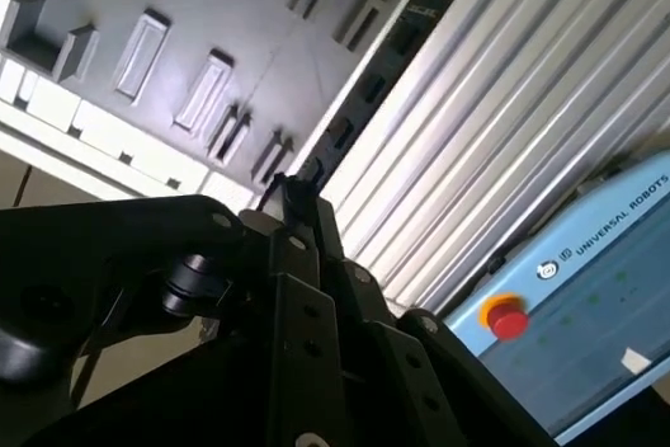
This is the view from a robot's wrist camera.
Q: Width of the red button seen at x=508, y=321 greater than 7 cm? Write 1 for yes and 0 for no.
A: 0
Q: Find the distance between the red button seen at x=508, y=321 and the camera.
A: 38.7 cm
